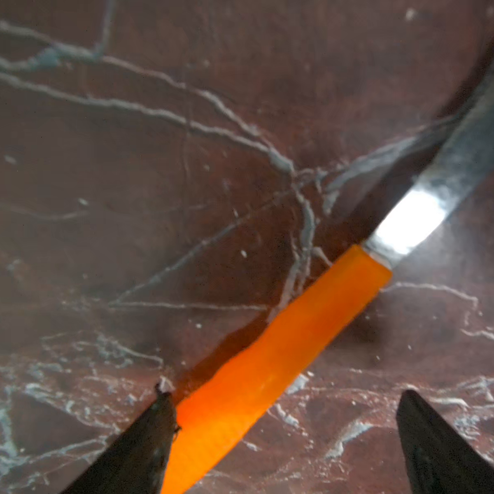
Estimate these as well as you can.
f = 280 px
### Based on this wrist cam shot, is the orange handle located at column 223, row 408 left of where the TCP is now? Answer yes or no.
Yes

